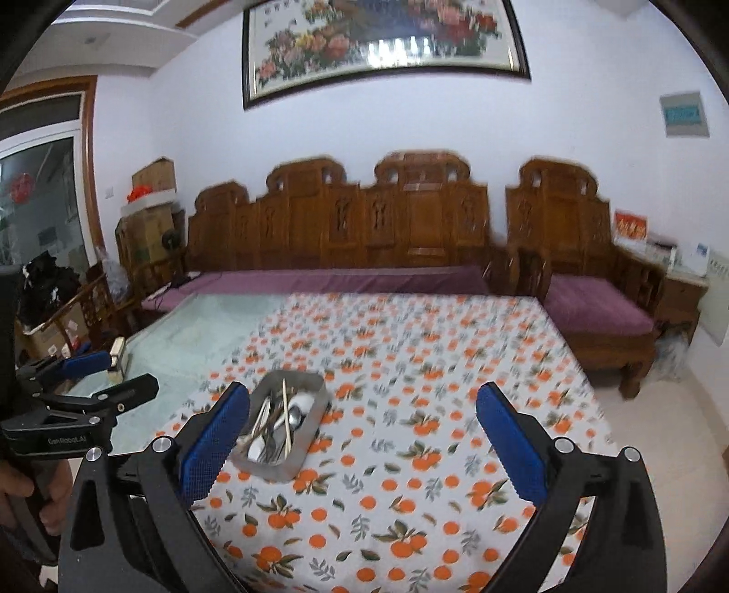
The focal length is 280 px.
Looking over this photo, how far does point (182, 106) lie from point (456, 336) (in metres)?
2.577

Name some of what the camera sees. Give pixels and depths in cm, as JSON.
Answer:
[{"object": "wooden armchair", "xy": [588, 301], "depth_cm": 90.8}]

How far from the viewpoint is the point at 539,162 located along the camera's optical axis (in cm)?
115.2

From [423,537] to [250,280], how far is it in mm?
1573

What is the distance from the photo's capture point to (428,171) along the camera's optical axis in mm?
1358

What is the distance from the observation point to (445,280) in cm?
128.9

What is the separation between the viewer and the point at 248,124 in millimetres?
1491

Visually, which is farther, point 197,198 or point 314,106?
point 197,198

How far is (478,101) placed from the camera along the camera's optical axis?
1.135 meters

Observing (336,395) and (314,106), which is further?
(314,106)

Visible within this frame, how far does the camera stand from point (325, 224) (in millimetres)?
1571

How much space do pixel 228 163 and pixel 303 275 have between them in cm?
105.2

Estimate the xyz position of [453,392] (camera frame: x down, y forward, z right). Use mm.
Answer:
(158, 491, 170)

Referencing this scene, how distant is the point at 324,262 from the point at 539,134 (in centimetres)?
148.0

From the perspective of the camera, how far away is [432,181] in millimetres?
1374

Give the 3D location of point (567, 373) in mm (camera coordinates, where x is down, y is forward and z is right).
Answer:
(140, 475, 439)

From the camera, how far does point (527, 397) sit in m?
0.442
